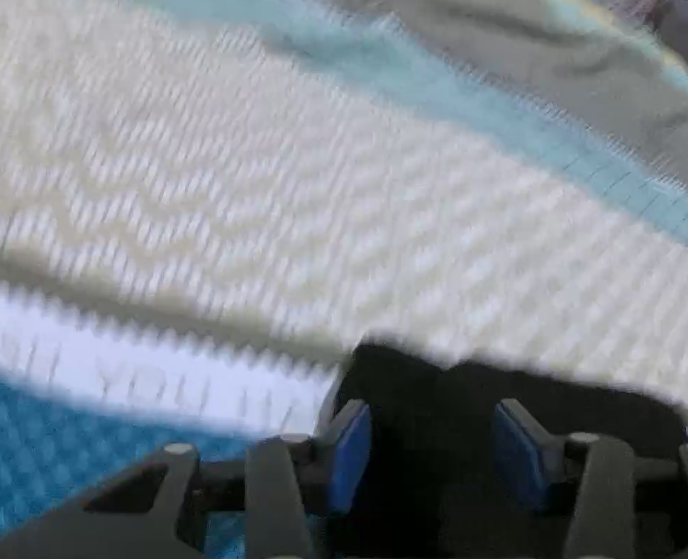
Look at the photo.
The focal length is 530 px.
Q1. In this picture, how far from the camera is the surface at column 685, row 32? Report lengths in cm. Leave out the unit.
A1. 97.5

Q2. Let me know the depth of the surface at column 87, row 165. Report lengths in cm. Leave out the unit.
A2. 25.8

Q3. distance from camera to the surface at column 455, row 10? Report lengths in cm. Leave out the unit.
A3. 51.5

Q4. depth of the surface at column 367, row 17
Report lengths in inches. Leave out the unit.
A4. 18.3

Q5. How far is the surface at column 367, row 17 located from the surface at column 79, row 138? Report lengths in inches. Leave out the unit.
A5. 12.3

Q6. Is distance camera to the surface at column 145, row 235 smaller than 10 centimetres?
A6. No

